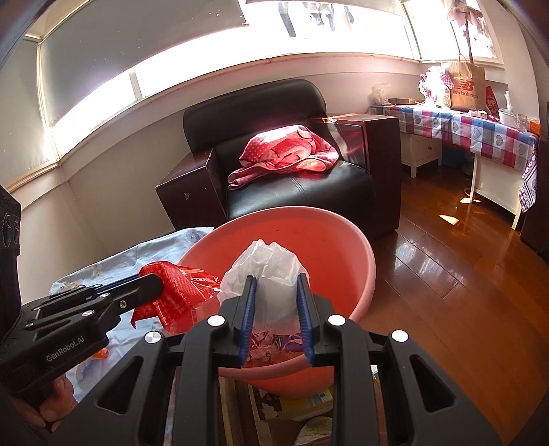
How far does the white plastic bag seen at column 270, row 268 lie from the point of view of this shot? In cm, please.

11.8 centimeters.

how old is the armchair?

Can't tell the armchair's age from a photo.

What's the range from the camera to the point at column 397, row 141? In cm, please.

67.8 centimeters.

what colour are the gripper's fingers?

black

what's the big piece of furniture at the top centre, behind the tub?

It's an armchair with wide wooden armrests.

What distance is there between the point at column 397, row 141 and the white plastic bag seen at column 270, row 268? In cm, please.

81.6 centimeters.

